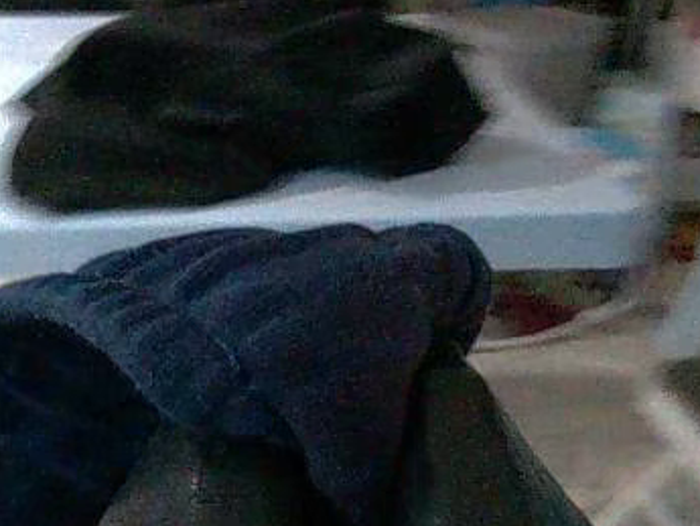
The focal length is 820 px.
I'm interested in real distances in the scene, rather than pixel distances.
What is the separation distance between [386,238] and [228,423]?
0.098 feet

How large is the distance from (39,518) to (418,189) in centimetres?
51.9

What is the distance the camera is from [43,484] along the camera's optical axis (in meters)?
0.098

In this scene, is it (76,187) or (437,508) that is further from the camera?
(76,187)

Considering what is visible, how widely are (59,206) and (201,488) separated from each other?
20.66 inches

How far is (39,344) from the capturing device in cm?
9.2

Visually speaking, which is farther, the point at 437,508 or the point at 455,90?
the point at 455,90

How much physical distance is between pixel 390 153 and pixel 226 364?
1.810 ft

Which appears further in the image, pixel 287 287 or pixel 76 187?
pixel 76 187

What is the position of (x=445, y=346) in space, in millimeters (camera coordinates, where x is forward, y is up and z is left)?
(80, -8, -9)

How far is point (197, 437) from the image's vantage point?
62mm

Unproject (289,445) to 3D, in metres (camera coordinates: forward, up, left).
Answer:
(0.063, -0.014, 0.005)

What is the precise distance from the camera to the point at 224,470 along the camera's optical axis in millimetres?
60

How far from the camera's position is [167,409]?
0.063 meters

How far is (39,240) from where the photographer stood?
529 millimetres

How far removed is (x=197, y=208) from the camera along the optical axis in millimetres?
558

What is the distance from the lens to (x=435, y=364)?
7.6 centimetres

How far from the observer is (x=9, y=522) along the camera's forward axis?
99mm

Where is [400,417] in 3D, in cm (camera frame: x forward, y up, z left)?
(6.7, -1.3, -0.4)
